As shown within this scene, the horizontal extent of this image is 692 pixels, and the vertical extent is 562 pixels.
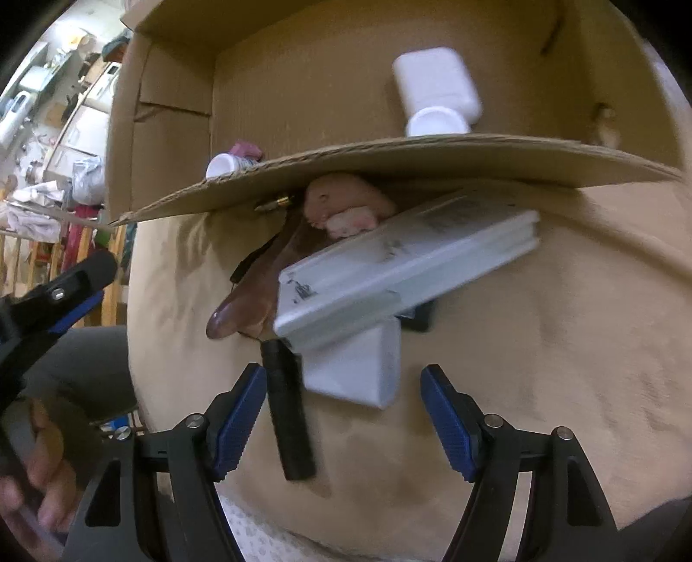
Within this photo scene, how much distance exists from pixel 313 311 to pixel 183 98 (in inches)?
8.80

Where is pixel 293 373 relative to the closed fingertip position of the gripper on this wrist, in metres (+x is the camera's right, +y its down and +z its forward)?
(-0.030, 0.006, 0.019)

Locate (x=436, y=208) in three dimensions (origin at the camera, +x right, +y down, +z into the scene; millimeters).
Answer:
(42, -42, 112)

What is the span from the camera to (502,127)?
0.107 m

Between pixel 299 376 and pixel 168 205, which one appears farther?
pixel 299 376

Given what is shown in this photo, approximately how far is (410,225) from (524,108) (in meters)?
0.109

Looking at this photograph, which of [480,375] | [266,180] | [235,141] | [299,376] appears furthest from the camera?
[235,141]

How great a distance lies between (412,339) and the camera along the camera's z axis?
0.417 ft

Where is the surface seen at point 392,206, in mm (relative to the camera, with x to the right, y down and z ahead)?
(23, -44, 118)

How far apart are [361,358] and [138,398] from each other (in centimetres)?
31.5

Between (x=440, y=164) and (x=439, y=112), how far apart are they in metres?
0.033

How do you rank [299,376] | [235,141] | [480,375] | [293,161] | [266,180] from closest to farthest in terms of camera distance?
[293,161] → [266,180] → [480,375] → [299,376] → [235,141]

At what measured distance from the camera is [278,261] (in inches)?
5.50

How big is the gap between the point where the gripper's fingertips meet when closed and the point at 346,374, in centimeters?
1.7

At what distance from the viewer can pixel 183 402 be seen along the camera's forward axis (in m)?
0.196

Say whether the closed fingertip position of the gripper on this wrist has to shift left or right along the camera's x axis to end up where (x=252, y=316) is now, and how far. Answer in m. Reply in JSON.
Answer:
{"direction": "left", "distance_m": 0.050}

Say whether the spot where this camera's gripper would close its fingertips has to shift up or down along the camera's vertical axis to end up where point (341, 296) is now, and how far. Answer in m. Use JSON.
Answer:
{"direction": "up", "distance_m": 0.037}

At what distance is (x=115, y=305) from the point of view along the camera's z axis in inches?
40.08

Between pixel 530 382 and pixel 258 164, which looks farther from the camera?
pixel 530 382

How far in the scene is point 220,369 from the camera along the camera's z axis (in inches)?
6.92

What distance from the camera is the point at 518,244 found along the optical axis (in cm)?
9.5

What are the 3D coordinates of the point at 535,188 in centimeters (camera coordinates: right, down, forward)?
(9.9, -5.7, 10.3)

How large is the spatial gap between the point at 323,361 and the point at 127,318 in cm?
31.0

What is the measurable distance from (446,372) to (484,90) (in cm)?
16.2

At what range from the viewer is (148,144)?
135 mm

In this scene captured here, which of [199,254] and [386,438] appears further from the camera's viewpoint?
[199,254]

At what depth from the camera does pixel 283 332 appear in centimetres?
10.5
